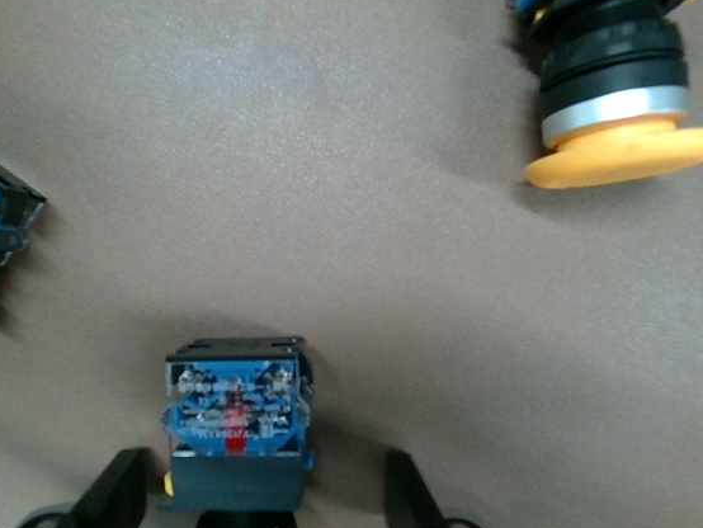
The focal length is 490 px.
How far away is the yellow button located at (236, 429) from the hand's fingertips? I need it in cm.
The yellow button located at (236, 429) sits 5.5 cm from the gripper's fingertips.
